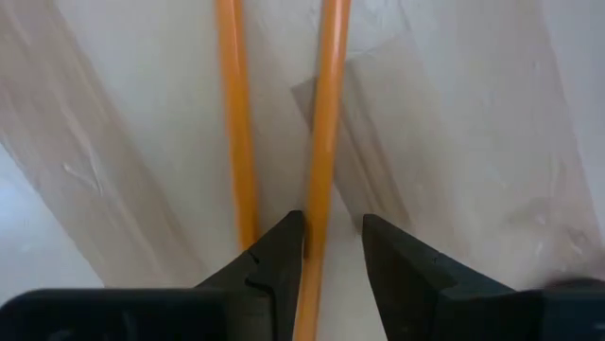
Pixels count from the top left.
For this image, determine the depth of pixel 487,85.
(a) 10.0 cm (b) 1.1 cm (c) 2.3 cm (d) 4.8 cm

(a)

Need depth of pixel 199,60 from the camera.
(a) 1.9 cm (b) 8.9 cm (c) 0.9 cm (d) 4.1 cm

(b)

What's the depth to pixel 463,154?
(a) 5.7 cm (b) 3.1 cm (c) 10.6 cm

(c)

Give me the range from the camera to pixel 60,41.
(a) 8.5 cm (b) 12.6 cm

(a)

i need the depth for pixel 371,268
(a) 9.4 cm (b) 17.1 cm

(a)

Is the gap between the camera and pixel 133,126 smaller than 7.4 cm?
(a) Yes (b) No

(b)

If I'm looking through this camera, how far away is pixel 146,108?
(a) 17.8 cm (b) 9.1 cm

(b)

